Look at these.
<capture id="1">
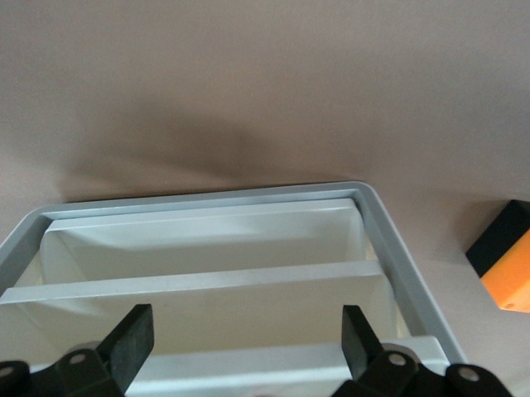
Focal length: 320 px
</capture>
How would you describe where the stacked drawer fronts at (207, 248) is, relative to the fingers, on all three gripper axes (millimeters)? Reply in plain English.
Looks like 44 mm left, 9 mm up and 126 mm forward.
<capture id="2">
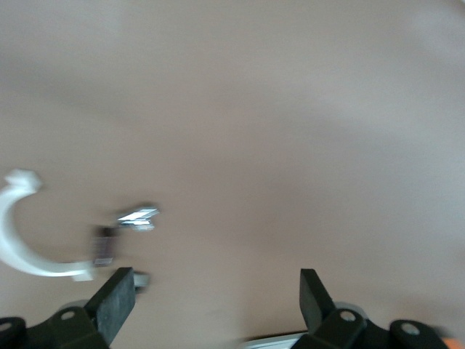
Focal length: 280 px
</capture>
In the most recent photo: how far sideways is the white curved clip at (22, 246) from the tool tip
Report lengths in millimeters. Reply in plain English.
I'd say 330 mm left.
